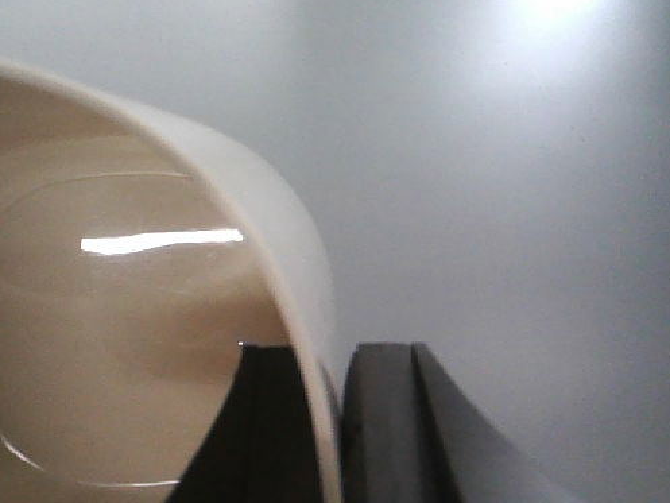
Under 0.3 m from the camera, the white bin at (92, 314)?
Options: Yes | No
Yes

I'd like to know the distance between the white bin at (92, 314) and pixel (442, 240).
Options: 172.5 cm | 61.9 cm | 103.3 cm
103.3 cm

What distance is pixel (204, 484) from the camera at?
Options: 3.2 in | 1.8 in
3.2 in

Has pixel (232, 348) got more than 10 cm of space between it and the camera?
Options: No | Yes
Yes

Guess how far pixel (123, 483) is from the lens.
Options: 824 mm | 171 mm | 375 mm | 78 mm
171 mm

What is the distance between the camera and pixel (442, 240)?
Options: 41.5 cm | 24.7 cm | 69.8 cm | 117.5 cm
117.5 cm

